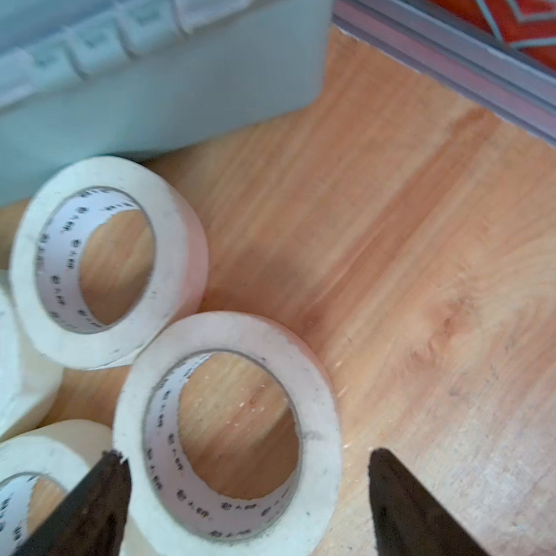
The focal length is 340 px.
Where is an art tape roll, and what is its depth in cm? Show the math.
Position in the image: (231, 541)
Edge pixels: (116, 448), (341, 448)
Size in pixels = 341 - 116 = 225 px
Real size ≈ 11.3 cm
Distance = focal length · real size / size in pixels = 340 · 11.3 / 225 = 17.1 cm
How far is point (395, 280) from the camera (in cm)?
19.1
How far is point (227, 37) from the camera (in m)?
0.134
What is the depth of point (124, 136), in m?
0.193
